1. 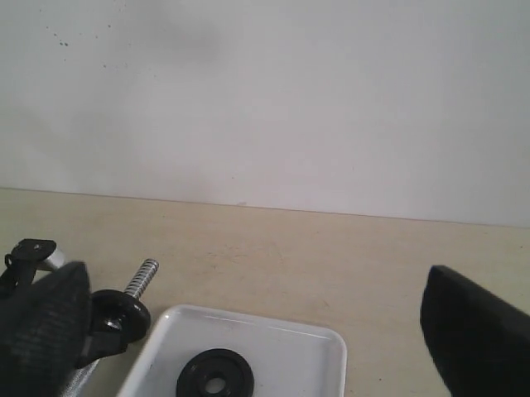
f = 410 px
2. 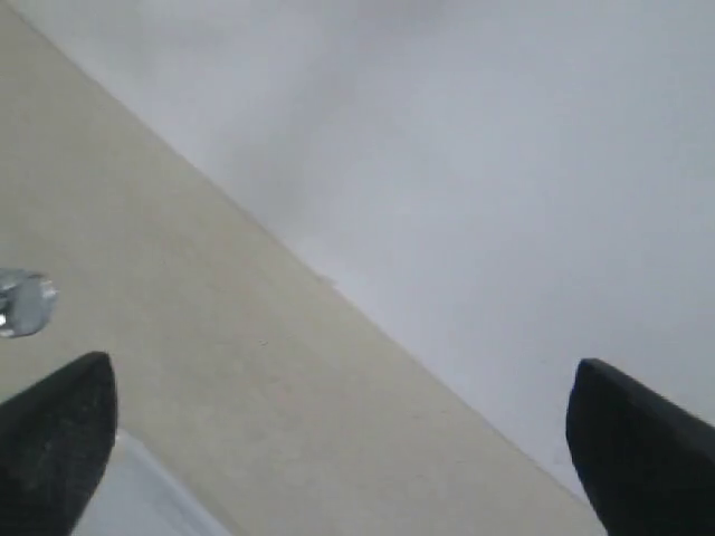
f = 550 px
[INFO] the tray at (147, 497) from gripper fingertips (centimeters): 31
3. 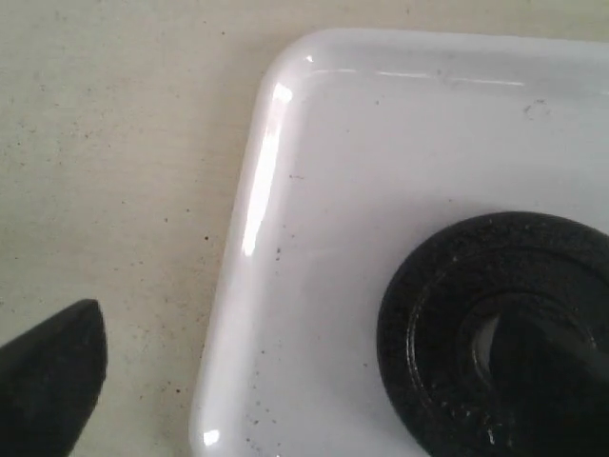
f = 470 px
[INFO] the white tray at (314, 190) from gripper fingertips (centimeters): 8
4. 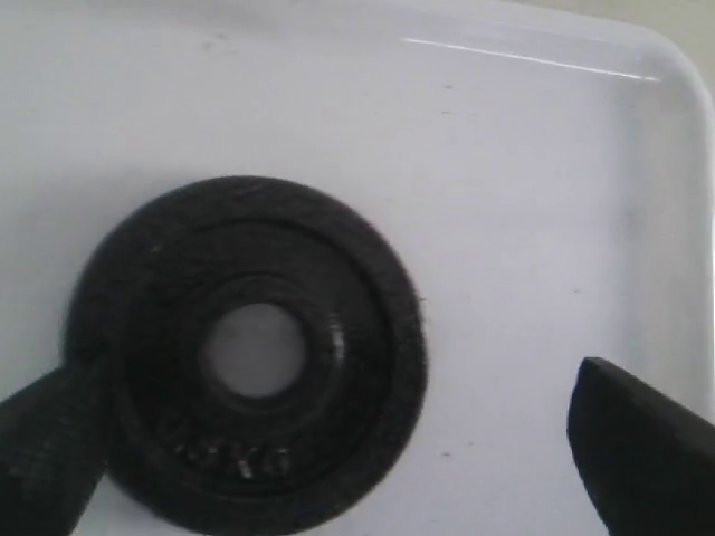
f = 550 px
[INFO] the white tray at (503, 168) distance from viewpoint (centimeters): 17
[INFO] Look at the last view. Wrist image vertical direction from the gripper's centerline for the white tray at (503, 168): up
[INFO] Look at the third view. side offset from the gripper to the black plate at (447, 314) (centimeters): right: 5
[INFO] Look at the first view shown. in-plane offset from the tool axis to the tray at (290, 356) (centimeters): right: 4, then down: 32
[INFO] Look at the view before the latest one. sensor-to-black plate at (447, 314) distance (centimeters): 16
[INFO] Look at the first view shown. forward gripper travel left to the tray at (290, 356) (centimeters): 31
